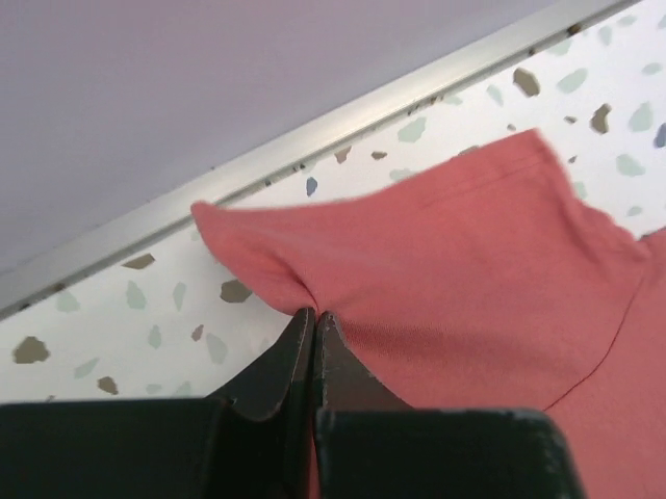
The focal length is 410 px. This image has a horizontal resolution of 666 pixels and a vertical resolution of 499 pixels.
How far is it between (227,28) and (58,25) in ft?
0.197

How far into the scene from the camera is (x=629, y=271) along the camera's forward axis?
0.203 meters

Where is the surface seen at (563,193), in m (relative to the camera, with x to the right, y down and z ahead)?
(0.117, -0.031, 0.211)

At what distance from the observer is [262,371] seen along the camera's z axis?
0.293ft

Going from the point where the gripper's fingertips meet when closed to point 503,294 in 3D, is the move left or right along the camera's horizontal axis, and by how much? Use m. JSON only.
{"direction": "right", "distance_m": 0.088}

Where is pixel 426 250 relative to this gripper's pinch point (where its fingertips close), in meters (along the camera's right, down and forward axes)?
(0.051, -0.026, 0.053)

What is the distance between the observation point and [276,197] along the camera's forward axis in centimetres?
23.1

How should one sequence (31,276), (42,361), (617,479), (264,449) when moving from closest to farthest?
(264,449)
(617,479)
(42,361)
(31,276)

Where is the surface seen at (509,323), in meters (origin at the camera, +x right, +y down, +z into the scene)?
(0.081, 0.034, 0.193)

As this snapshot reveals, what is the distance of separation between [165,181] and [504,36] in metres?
0.230

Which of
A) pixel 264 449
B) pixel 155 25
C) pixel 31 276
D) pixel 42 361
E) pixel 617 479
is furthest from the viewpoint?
pixel 31 276

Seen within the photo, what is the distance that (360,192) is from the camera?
229 millimetres

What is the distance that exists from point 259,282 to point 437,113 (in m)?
0.148

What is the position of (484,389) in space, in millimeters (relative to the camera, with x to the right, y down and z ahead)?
(69, 65, 191)

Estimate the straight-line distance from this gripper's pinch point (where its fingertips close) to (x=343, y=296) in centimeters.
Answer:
3.1

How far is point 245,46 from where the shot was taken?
0.592 ft

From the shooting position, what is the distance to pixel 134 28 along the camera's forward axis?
148mm

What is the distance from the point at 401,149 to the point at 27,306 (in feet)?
0.775

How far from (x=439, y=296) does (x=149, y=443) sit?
0.173 metres

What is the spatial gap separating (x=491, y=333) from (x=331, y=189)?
113 mm

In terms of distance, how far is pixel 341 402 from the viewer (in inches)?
2.81

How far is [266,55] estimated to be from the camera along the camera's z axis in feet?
0.627

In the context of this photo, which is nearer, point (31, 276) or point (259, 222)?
point (259, 222)

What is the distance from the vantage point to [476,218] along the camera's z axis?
0.208 metres

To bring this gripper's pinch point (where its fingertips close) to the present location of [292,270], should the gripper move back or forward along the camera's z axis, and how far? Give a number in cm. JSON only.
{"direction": "forward", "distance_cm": 2.3}

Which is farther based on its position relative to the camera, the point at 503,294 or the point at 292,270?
the point at 503,294
